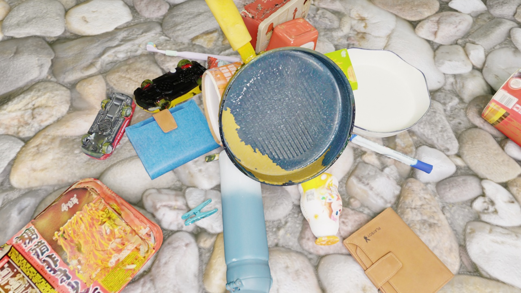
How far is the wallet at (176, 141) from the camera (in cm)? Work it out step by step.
Edges: (135, 152), (206, 118)
Actual span ≈ 13.3 cm
Apparent span = √((206 − 135)² + (152 − 118)²) = 79 px
Focal length ≈ 370 px
Depth = focal length × actual span ÷ apparent span = 370 × 13.3 ÷ 79 = 62.3 cm
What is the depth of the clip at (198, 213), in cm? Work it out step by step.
Edges: (181, 218), (211, 201)
Actual span ≈ 5.4 cm
Apparent span = √((211 − 181)² + (218 − 201)²) = 34 px
Depth = focal length × actual span ÷ apparent span = 370 × 5.4 ÷ 34 = 58.8 cm
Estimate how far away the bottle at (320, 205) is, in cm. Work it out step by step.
Edges: (316, 176), (330, 245)
Actual span ≈ 10.6 cm
Apparent span = √((330 − 316)² + (245 − 176)²) = 70 px
Depth = focal length × actual span ÷ apparent span = 370 × 10.6 ÷ 70 = 56.0 cm
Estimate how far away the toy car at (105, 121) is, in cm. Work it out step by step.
Edges: (125, 94), (91, 157)
Actual span ≈ 12.2 cm
Apparent span = √((125 − 91)² + (157 − 94)²) = 72 px
Depth = focal length × actual span ÷ apparent span = 370 × 12.2 ÷ 72 = 62.7 cm
